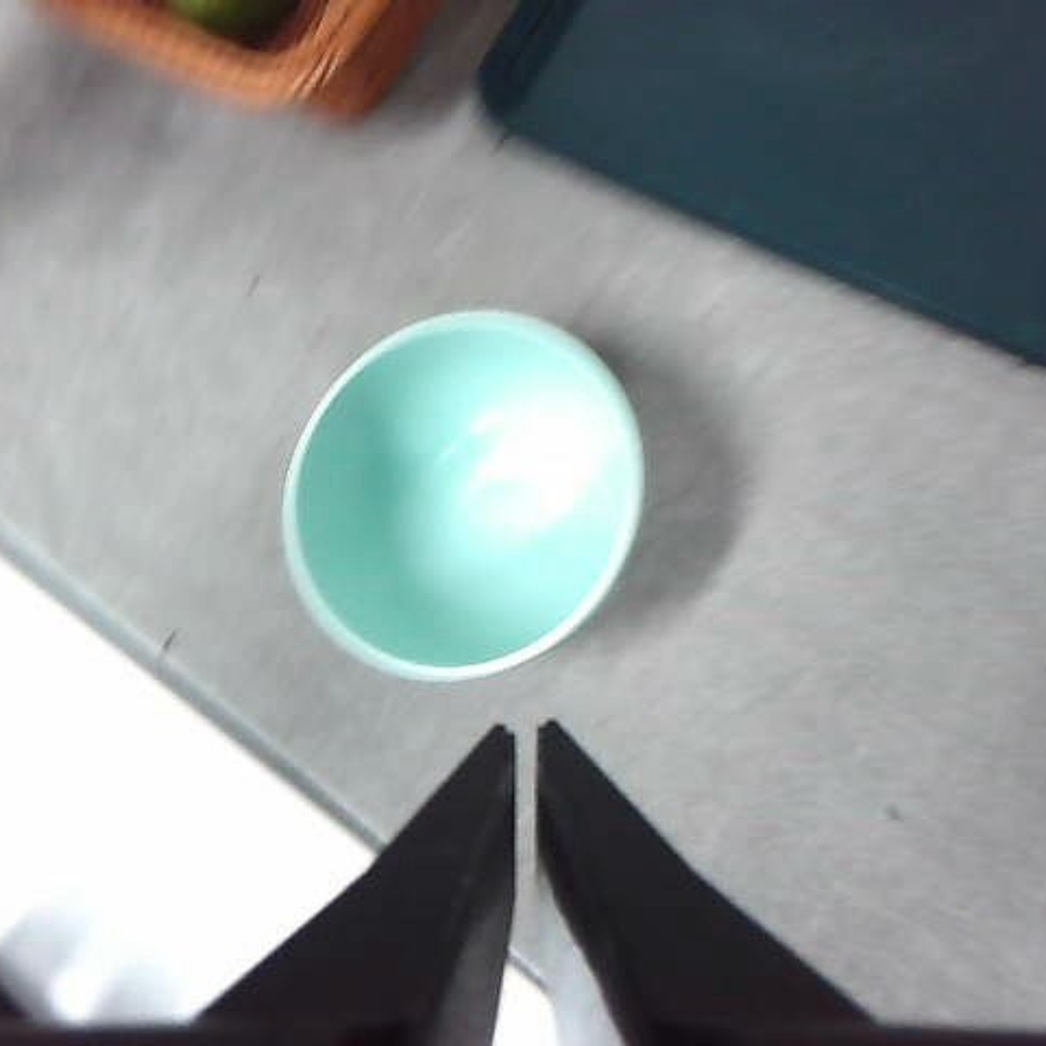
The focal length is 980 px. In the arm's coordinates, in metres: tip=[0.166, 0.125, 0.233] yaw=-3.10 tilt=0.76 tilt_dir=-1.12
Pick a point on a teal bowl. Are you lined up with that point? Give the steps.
Teal bowl: at (467, 478)
Where the gripper would land if it went straight down: (750, 810)
Error right in the image ≈ -0.097 m
Error up in the image ≈ 0.120 m
Image right, in the arm's axes = (cos(yaw), sin(yaw)) = (cos(-3.10), sin(-3.10)) = (-0.999, -0.042)
Image up, in the arm's axes = (-sin(yaw), cos(yaw)) = (0.042, -0.999)
Move = error right * image right + error up * image up = -0.097 * (-0.999, -0.042) + 0.120 * (0.042, -0.999) = (0.102, -0.116) m
New position = tip + move = (0.166, 0.125) + (0.102, -0.116) = (0.268, 0.009) m
Length of the move = sqrt(0.102^2 + (-0.116)^2) = 0.154 m
Lined up (within 0.02 m)? 0.154 >= 0.02, so no
